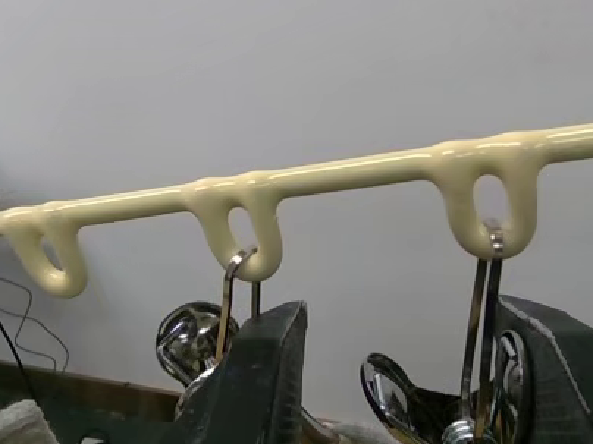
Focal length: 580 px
(1) What is the distance between the surface at <517, 411> and the surface at <574, 384>, measured point to point? Tell me briefly.
Solution: approx 1.8 cm
(2) Which of the surface at <8, 435> or the surface at <574, 323> is the shorter distance from the camera? Tell me briefly.
Solution: That's the surface at <574, 323>.
(3) Depth estimate for the surface at <574, 384>, please. Tell me briefly.
Solution: Approximately 6.7 cm.
